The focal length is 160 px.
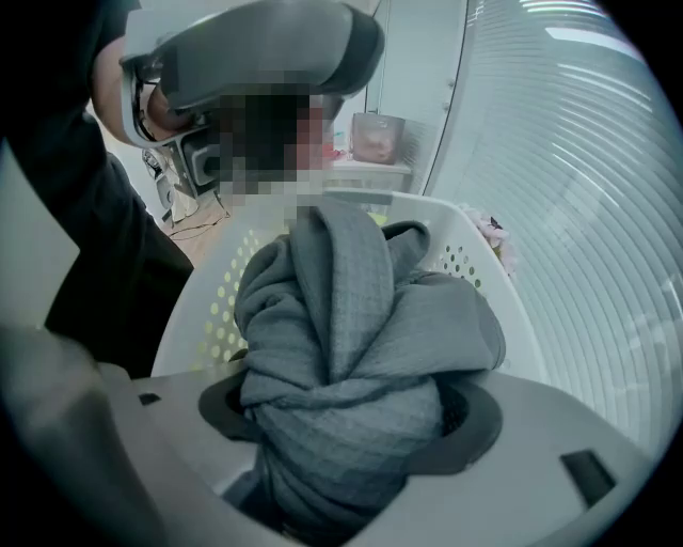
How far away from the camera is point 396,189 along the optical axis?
83.0 centimetres

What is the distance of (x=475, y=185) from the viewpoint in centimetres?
36.8

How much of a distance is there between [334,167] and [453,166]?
1.702 ft

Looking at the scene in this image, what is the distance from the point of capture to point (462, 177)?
1.350ft

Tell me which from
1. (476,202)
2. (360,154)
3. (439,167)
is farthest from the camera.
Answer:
(360,154)

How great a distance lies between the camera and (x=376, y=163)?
2.396ft

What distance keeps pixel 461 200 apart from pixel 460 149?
0.177 metres

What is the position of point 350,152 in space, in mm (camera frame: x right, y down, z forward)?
(37, -630, 726)

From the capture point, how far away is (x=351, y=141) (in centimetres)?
68.5

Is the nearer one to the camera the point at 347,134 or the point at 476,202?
the point at 476,202

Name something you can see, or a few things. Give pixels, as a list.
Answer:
- twisted cloth [352, 311]

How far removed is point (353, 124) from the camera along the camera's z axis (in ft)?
1.986

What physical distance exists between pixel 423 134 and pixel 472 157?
34.7cm

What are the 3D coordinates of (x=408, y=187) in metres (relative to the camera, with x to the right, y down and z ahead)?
(0.353, -0.467, 0.786)

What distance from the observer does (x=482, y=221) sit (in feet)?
0.715

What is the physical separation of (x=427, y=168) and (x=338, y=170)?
410 millimetres

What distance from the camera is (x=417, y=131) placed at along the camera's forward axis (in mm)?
590
